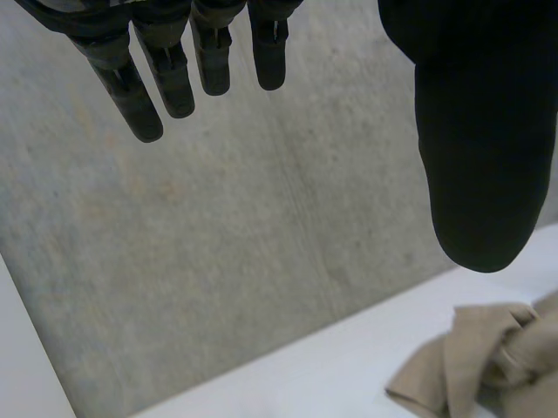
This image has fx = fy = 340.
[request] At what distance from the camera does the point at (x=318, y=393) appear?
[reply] That's 608 mm.
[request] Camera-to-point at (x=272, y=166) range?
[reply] Roughly 730 mm.
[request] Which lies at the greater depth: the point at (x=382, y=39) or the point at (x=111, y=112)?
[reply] The point at (x=382, y=39) is further away.
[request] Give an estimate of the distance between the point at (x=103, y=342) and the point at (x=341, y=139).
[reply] Close to 650 mm.
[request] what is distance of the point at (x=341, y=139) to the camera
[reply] I'd estimate 761 mm.
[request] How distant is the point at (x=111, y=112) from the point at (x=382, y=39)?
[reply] About 602 mm.
